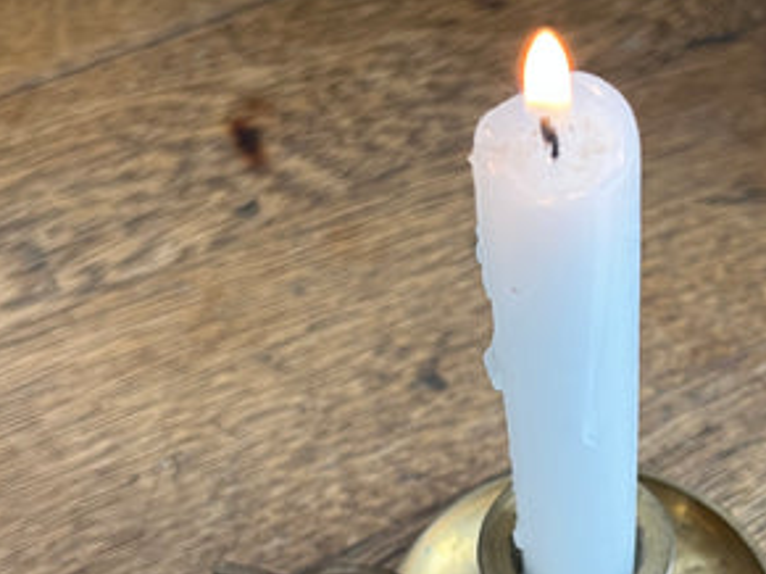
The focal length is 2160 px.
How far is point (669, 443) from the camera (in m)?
0.50
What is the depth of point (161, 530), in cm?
48.3
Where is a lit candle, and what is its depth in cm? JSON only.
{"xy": [567, 317], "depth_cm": 35.4}
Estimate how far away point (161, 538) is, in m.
0.48
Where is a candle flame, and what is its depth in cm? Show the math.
Position in the image: (546, 72)
Edges: (543, 30), (548, 109)
Size in the image = √((548 − 543)² + (109 − 30)²) = 79 px
Real size ≈ 1.2 cm
Depth = focal length × real size / size in the image = 2160 × 1.2 / 79 = 32.8 cm
